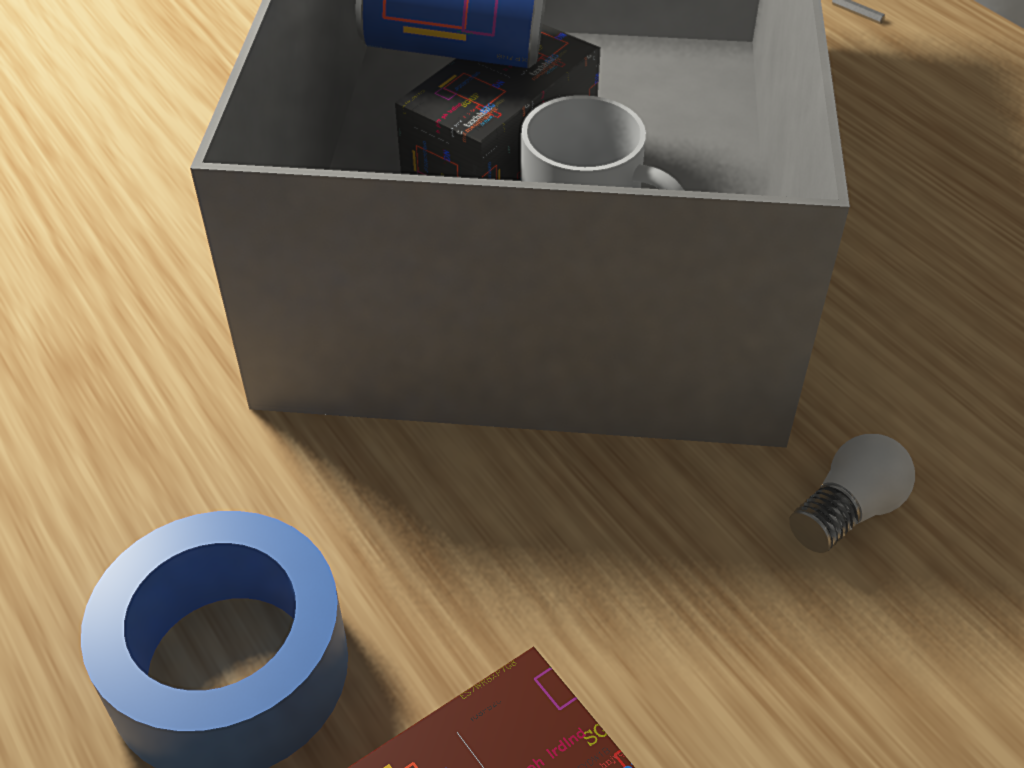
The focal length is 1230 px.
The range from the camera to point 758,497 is 65.1 centimeters.
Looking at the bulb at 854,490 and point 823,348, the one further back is point 823,348.
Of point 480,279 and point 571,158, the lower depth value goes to point 480,279.
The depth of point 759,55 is 88.5 centimeters.
